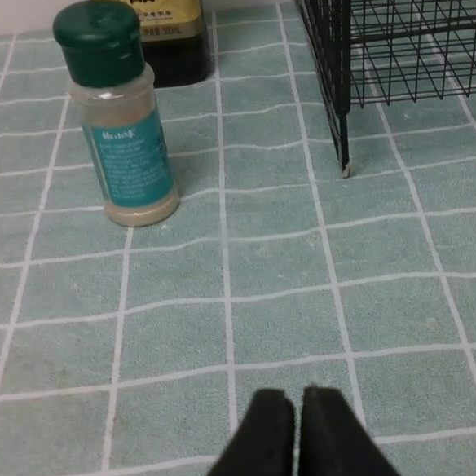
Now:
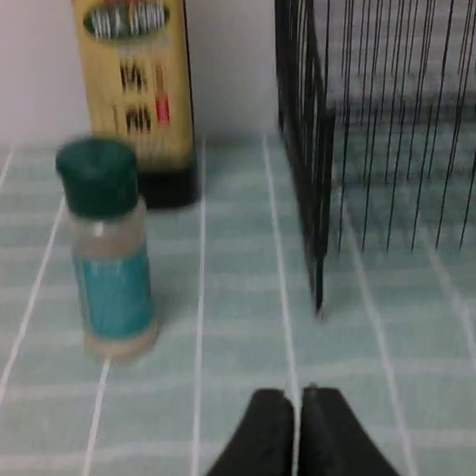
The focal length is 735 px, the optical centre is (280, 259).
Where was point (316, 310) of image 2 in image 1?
[342, 166]
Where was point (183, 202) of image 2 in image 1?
[196, 74]
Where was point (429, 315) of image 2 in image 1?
[462, 163]
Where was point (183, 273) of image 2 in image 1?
[202, 140]
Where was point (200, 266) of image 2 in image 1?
[220, 133]
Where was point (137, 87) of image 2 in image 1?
out of view
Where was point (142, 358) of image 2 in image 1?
[166, 222]
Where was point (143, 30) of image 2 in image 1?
out of view
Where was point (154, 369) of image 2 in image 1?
[180, 232]
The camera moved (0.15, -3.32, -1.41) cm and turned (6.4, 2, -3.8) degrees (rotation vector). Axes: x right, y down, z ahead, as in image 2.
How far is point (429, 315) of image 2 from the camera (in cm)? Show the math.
In image 1: (462, 163)
Lens distortion: small
Without the rotation = (462, 163) rotated by (-6.4, -2, 3.8) degrees = (437, 257)
Disparity in y = 257 - 315 = -58 px
Pixels from centre = 257 - 259 = -2 px
Depth = (focal length × move down - pixels from centre × move ahead) / disparity = (735 × (-3.32) - (-2) × (-1.41)) / (-58) = (-2440.2 - 2.82) / (-58) = -2443.02 / (-58) = 42.1 cm
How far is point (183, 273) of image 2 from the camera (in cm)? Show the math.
In image 1: (202, 140)
Lens distortion: small
Without the rotation = (202, 140) rotated by (-6.4, -2, 3.8) degrees = (182, 217)
Disparity in y = 217 - 273 = -56 px
Pixels from centre = 217 - 259 = -42 px
Depth = (focal length × move down - pixels from centre × move ahead) / disparity = (735 × (-3.32) - (-42) × (-1.41)) / (-56) = (-2440.2 - 59.22) / (-56) = -2499.42 / (-56) = 44.6 cm
